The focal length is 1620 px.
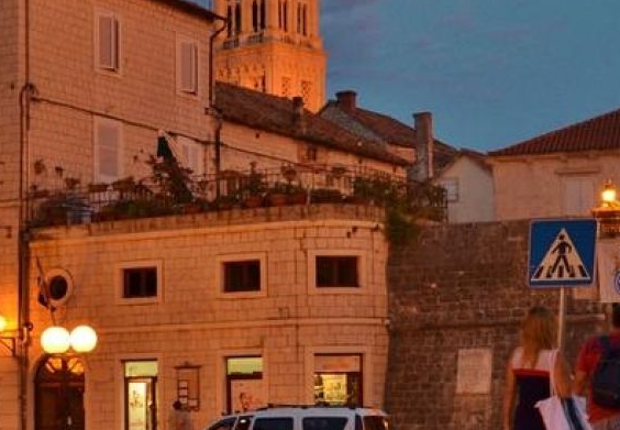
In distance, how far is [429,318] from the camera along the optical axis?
129 ft

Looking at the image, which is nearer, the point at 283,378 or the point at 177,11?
the point at 283,378

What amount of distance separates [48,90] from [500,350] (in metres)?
13.9

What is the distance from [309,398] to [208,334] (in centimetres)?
308

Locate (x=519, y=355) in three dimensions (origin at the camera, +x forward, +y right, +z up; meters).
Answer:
(12.50, 1.60, -1.07)

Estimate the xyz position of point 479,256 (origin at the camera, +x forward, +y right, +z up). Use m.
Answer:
(39.08, 4.06, -1.00)

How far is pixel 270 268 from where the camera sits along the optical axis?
128 feet

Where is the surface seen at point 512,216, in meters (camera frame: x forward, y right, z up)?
(60.07, 7.45, -0.04)

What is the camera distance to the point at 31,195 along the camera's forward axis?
42.1 m

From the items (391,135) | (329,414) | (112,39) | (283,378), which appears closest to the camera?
(329,414)

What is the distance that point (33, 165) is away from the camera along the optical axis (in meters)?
42.3

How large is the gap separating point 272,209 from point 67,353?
816 centimetres

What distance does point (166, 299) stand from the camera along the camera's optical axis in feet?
132

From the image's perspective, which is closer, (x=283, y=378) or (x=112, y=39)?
(x=283, y=378)

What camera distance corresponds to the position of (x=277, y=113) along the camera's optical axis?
58.8m

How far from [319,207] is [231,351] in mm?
4115

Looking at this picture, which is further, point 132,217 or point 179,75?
point 179,75

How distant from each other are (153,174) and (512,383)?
33070mm

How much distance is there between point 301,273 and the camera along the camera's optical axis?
3866cm

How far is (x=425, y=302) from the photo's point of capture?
1547 inches

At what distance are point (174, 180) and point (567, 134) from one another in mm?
23320

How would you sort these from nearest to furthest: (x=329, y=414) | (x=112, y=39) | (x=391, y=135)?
(x=329, y=414)
(x=112, y=39)
(x=391, y=135)

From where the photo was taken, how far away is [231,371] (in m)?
39.4
